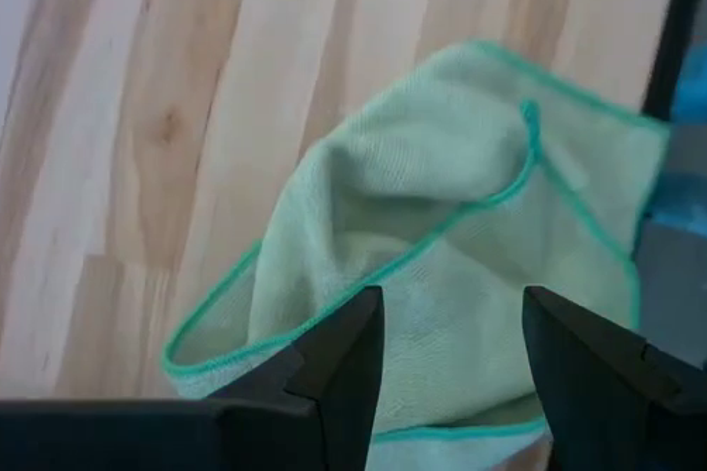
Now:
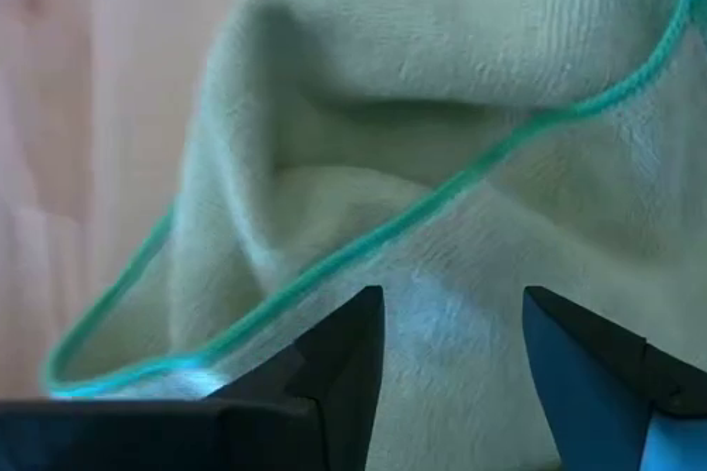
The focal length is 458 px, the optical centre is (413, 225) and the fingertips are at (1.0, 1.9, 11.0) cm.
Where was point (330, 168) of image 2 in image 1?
[359, 232]
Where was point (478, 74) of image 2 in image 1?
[436, 184]
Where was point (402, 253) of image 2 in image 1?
[402, 277]
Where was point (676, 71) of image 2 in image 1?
[530, 184]
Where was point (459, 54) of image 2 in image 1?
[426, 174]
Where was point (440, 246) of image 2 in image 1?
[421, 273]
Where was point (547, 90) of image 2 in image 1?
[470, 193]
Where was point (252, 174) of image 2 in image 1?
[325, 232]
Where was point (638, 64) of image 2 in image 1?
[513, 181]
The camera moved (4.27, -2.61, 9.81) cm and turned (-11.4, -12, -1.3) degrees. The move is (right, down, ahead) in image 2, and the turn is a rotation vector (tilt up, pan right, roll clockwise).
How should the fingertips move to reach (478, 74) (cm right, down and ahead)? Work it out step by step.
Same point in image 1: (436, 184)
Lens distortion: small
Corrected for the turn = (436, 184) rotated by (11.4, 12, 1.3) degrees = (540, 87)
Parallax in x = 540 - 478 = 62 px
Pixels from centre = 540 - 413 = 127 px
Depth = (focal length * move right - pixels from centre * move ahead) / parallax = (458 * 4.27 - 127 * 9.81) / 62 = (1955.66 - 1245.87) / 62 = 709.79 / 62 = 11.4 cm
Right of the camera = (x - centre x) * depth / focal length = (478 - 413) * 11.4 / 458 = 1.6 cm
Down from the camera = (y - centre y) * depth / focal length = (74 - 225) * 11.4 / 458 = -3.8 cm
Offset = (right, down, depth) - fingertips = (1.6, -3.8, 11.4) - (1.0, 1.9, 11.0) = (0.6, -5.7, 0.4) cm
Would closing now pinch that exact spot? no
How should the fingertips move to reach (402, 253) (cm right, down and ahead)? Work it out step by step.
Same point in image 1: (402, 277)
Lens distortion: small
Corrected for the turn = (402, 277) rotated by (11.4, 12, 1.3) degrees = (499, 186)
Parallax in x = 499 - 402 = 97 px
Pixels from centre = 499 - 413 = 86 px
Depth = (focal length * move right - pixels from centre * move ahead) / parallax = (458 * 4.27 - 86 * 9.81) / 97 = (1955.66 - 843.66) / 97 = 1112 / 97 = 11.5 cm
Right of the camera = (x - centre x) * depth / focal length = (402 - 413) * 11.5 / 458 = -0.3 cm
Down from the camera = (y - centre y) * depth / focal length = (253 - 225) * 11.5 / 458 = 0.7 cm
Offset = (right, down, depth) - fingertips = (-0.3, 0.7, 11.5) - (1.0, 1.9, 11.0) = (-1.3, -1.2, 0.5) cm
Would closing now pinch that exact spot? maybe
